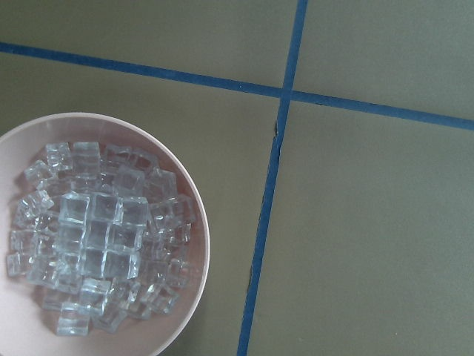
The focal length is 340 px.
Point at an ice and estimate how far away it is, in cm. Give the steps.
Pixel: (38, 172)
Endpoints: (28, 180), (47, 166)
Size in pixels = √((47 − 28)² + (180 − 166)²) = 24 px
Real size ≈ 2.1 cm
Distance from the camera = focal length × real size ÷ size in pixels = 340 × 2.1 ÷ 24 = 29.8 cm
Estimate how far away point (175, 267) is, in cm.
31.0
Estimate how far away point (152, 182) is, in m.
0.30
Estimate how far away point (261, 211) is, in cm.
35.5
